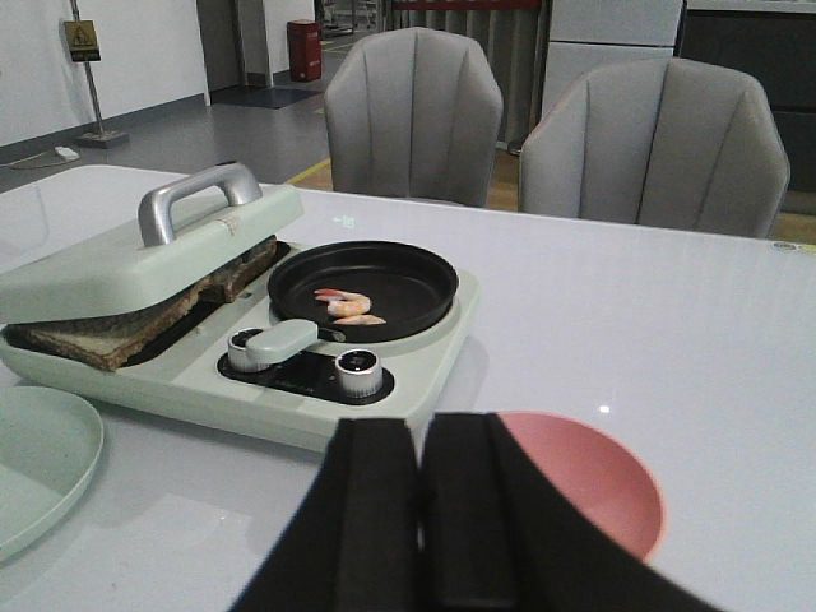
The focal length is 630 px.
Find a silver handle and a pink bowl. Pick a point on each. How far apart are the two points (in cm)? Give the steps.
Silver handle: at (233, 179), depth ~ 54.3 cm
Pink bowl: at (604, 481), depth ~ 38.3 cm
Offset across the image ~ 34.2 cm
Depth offset = 54.3 - 38.3 = 16.0 cm
Straight-line distance = sqrt(offset across the image**2 + depth offset**2) = sqrt(34.2**2 + 16.0**2) = 37.8 cm
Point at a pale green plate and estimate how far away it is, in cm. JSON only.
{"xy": [52, 434], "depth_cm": 47.3}
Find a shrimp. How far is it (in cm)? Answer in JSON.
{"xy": [344, 305], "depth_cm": 52.8}
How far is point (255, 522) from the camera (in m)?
0.409
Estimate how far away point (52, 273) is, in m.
0.463
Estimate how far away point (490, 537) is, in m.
0.081
